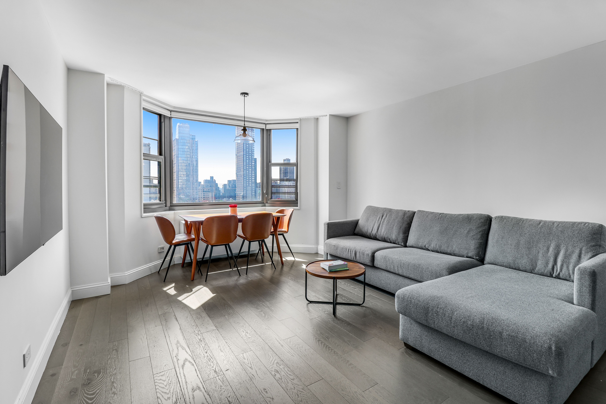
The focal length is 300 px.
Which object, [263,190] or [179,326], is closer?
[179,326]

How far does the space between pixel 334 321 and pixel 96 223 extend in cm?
278

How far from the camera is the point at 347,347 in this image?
225cm

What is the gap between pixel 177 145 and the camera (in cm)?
487

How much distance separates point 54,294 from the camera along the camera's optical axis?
8.13 feet

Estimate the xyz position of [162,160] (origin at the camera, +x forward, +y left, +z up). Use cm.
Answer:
(459, 218, 65)

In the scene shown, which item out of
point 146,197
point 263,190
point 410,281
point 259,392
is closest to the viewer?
point 259,392

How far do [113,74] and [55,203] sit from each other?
1780 millimetres

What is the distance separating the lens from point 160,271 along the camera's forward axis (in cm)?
424

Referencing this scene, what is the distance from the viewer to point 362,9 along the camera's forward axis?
2.10m

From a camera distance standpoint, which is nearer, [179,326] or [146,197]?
[179,326]

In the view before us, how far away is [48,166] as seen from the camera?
2.06 m

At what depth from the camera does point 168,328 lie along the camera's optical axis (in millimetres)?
2557

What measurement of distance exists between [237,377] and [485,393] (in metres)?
1.52

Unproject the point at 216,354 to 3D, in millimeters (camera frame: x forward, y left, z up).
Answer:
(2160, 636, -1118)

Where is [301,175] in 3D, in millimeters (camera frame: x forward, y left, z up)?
(5449, 23, 490)

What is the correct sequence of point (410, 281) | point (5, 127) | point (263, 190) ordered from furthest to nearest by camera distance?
point (263, 190)
point (410, 281)
point (5, 127)

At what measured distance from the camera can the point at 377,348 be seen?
2.23 m

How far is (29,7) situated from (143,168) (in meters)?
2.47

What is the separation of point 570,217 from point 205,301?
11.9 ft

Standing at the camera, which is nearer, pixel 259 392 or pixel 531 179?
pixel 259 392

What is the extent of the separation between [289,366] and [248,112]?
4.13 metres

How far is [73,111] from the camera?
3.14 metres
